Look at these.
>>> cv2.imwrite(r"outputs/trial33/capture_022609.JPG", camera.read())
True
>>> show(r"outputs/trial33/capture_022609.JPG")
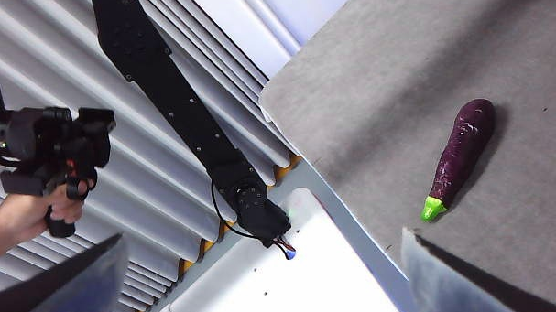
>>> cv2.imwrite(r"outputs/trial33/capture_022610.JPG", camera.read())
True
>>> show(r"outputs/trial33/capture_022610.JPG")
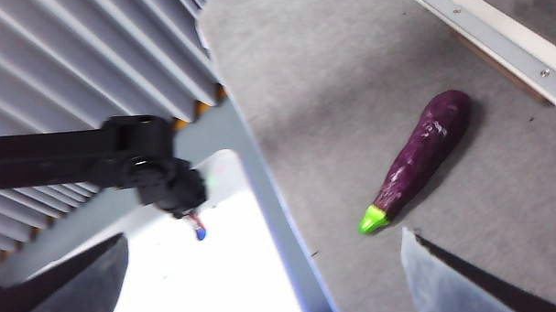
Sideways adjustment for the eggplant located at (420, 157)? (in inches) 6 right
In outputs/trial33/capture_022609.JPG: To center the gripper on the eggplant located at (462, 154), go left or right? right
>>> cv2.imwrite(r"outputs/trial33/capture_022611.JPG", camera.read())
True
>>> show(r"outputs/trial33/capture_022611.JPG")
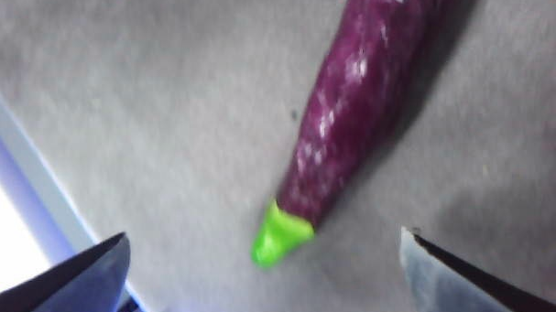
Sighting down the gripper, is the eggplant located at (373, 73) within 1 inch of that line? nope
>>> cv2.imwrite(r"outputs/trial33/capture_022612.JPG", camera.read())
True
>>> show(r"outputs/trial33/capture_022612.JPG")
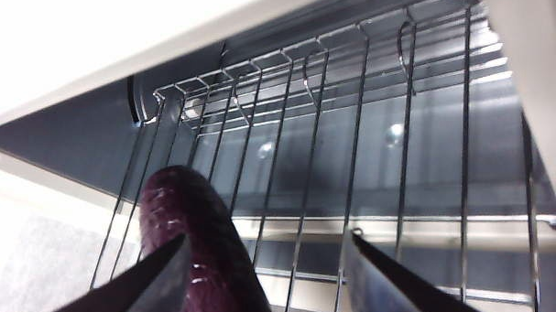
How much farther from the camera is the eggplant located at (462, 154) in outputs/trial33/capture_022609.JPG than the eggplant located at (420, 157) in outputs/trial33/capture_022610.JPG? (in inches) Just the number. 4
